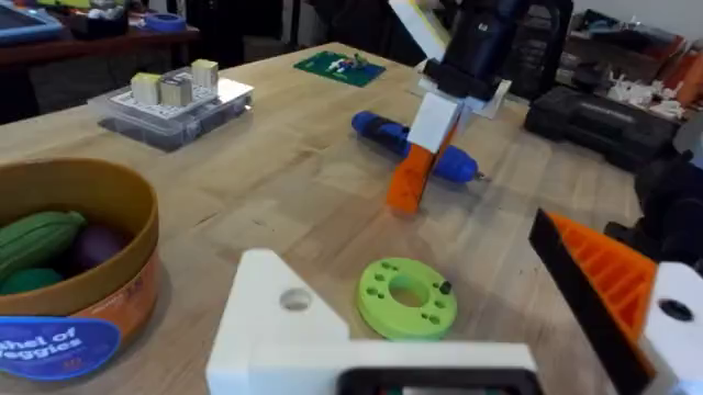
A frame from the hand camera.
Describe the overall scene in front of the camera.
A light wooden table holds a tub of toy vegetables, a clear case with small blocks on top, a blue handheld tool and a bright green ring-shaped part. White, black and orange gripper parts reach into the view. Shelves and assorted clutter fill the background.
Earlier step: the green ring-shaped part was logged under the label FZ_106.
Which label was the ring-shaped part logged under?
FZ_106
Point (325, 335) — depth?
3.9 inches
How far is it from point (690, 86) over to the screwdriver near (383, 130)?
50.3 inches
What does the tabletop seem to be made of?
It seems to be made of light-coloured wood.
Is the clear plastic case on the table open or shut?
Shut
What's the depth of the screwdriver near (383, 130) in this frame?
23.3 inches
